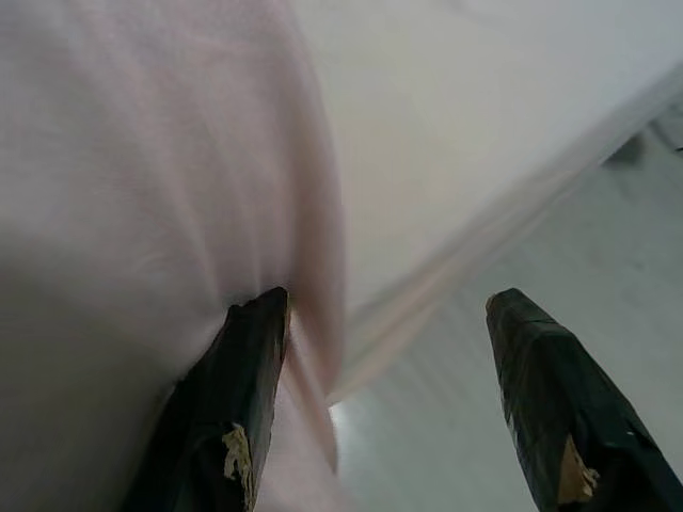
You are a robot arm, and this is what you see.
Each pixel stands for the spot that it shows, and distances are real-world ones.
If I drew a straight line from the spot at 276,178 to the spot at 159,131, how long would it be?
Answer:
~2.6 cm
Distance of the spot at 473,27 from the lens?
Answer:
~27.5 cm
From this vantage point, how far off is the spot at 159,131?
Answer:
~6.7 cm
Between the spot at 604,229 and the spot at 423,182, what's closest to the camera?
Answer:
The spot at 423,182
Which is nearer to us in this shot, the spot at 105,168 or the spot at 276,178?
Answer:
The spot at 105,168
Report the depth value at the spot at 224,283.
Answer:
~8.2 cm
